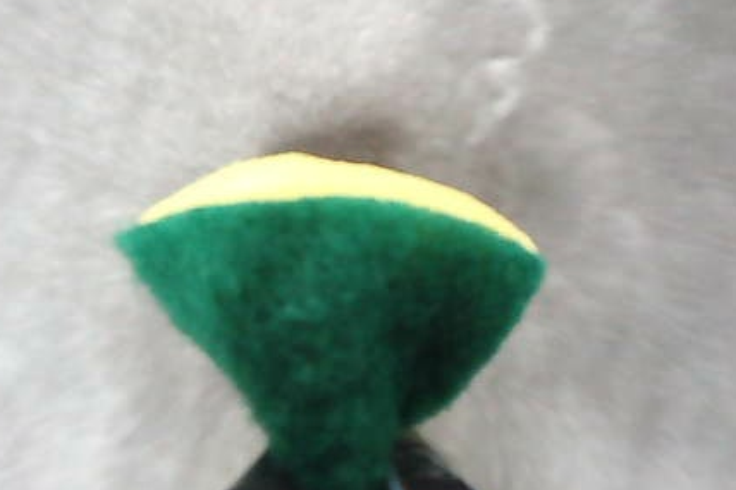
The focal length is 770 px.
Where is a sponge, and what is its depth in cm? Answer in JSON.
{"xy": [334, 310], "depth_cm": 9.9}
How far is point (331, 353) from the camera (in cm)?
9.9
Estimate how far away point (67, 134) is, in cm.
14.7
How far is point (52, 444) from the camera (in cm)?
15.2
